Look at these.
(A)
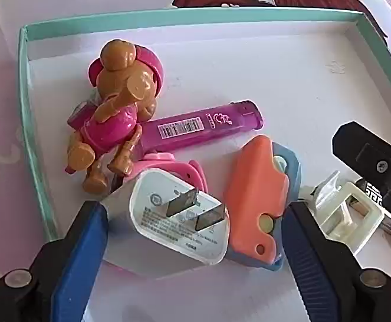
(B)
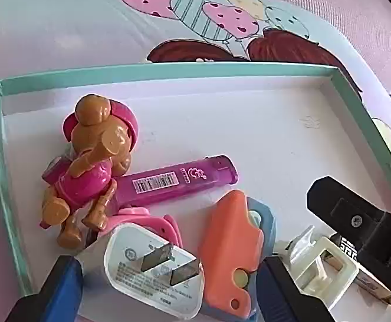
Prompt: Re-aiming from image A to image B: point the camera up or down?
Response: up

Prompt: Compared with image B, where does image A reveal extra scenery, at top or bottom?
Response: bottom

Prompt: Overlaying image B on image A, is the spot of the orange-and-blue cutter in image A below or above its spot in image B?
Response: above

